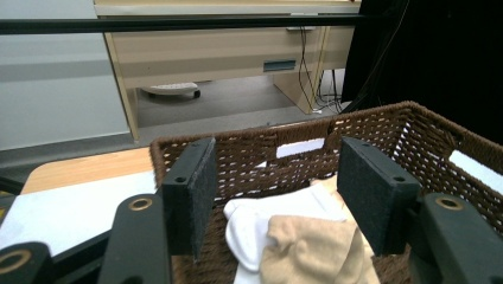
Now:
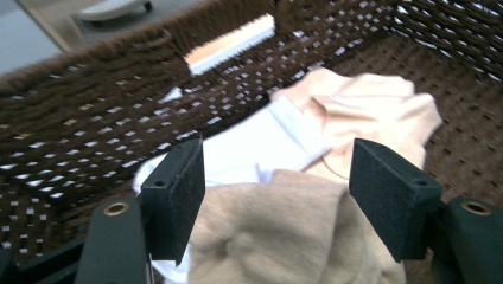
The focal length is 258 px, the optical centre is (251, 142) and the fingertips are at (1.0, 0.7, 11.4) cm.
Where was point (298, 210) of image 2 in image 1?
[335, 230]
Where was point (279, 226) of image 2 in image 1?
[323, 237]
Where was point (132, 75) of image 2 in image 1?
[250, 148]
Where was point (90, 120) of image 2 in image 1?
[220, 165]
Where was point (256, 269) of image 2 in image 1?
[305, 262]
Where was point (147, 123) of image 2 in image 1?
[243, 176]
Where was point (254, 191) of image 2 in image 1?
[311, 219]
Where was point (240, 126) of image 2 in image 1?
[289, 194]
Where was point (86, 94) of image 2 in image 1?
[227, 151]
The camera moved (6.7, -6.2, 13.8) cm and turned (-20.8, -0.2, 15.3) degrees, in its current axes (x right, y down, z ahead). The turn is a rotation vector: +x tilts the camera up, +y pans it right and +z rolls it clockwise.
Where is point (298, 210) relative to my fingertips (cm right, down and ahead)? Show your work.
Same point in image 1: (335, 230)
Lens distortion: small
Corrected for the turn = (335, 230) rotated by (20.8, 0.2, -15.3) degrees = (340, 110)
Disparity in y = 110 - 210 = -100 px
Pixels from centre = 110 - 142 = -32 px
Depth = (focal length * move down - pixels from centre * move ahead) / disparity = (258 * (-6.2) - (-32) * 13.8) / (-100) = (-1599.6 - (-441.6)) / (-100) = -1158 / (-100) = 11.6 cm
Right of the camera = (x - centre x) * depth / focal length = (298 - 251) * 11.6 / 258 = 2.1 cm
Down from the camera = (y - centre y) * depth / focal length = (210 - 142) * 11.6 / 258 = 3.1 cm
Offset = (right, down, depth) - fingertips = (2.1, 3.1, 11.6) - (1.0, 0.7, 11.4) = (1.1, 2.4, 0.2) cm
Between the fingers? no
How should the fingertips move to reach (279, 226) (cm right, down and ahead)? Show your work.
Same point in image 1: (323, 237)
Lens distortion: small
Corrected for the turn = (323, 237) rotated by (20.8, 0.2, -15.3) degrees = (330, 119)
Disparity in y = 119 - 226 = -107 px
Pixels from centre = 119 - 142 = -23 px
Depth = (focal length * move down - pixels from centre * move ahead) / disparity = (258 * (-6.2) - (-23) * 13.8) / (-107) = (-1599.6 - (-317.4)) / (-107) = -1282.2 / (-107) = 12.0 cm
Right of the camera = (x - centre x) * depth / focal length = (279 - 251) * 12.0 / 258 = 1.3 cm
Down from the camera = (y - centre y) * depth / focal length = (226 - 142) * 12.0 / 258 = 3.9 cm
Offset = (right, down, depth) - fingertips = (1.3, 3.9, 12.0) - (1.0, 0.7, 11.4) = (0.3, 3.2, 0.6) cm
Between the fingers? no
